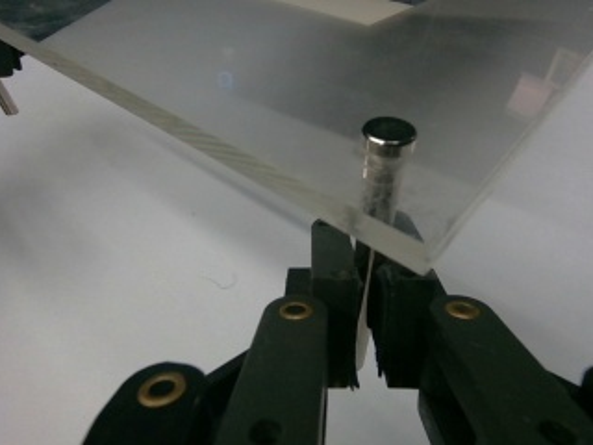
Looking at this photo, would you say the point at (386,139) is nearer to the camera than the point at (139,284)? (Y/N) Y.
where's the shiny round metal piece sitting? on the clear sheet, near its corner
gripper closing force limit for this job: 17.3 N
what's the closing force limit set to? 17.3 N
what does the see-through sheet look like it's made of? it looks like clear plastic, maybe acrylic, though it could be glass.
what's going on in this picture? a black gripper with brass-coloured rings at its joints is at the corner of a clear sheet that has a small shiny metal cylinder on it, above a white surface.
